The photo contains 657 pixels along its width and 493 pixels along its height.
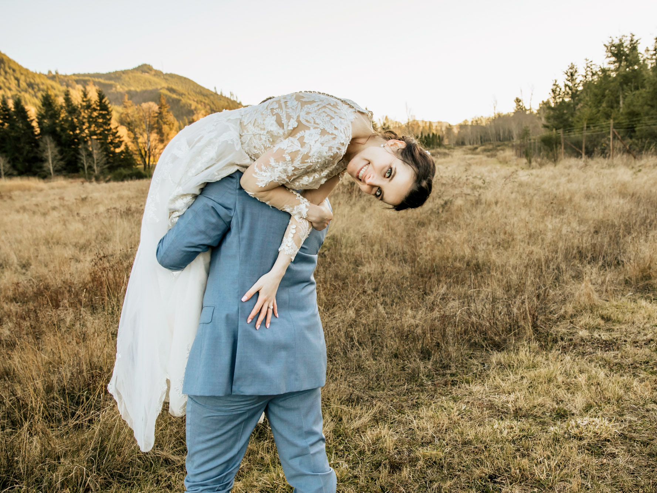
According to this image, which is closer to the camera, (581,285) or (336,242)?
(581,285)

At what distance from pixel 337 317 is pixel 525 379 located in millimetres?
1655

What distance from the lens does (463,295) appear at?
4367mm

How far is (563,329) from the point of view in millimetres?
3810

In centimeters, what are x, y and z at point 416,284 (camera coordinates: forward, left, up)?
(463, -102, -44)

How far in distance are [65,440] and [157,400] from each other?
1.47 m

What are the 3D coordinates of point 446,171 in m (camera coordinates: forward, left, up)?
(14.81, -4.34, 2.78)

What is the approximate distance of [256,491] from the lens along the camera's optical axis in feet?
7.06

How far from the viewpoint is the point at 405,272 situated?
4.90m

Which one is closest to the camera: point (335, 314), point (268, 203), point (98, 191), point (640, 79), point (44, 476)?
point (268, 203)

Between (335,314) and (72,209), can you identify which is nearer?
(335,314)

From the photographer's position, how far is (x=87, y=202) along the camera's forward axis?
1299 centimetres

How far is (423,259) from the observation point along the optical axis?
17.2 ft

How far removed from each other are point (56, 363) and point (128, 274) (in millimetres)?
1893

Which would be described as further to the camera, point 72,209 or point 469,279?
point 72,209

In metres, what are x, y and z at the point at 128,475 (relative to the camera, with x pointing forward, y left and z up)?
(2.22, 1.14, -1.30)

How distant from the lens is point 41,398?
2585 mm

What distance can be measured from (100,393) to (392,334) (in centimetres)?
237

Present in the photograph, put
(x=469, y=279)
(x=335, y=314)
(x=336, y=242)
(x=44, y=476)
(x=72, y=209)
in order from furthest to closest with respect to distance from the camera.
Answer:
(x=72, y=209), (x=336, y=242), (x=469, y=279), (x=335, y=314), (x=44, y=476)

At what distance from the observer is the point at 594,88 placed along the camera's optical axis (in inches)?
1209

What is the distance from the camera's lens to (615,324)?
12.8ft

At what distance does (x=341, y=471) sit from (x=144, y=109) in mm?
50474

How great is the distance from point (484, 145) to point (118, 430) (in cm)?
4674
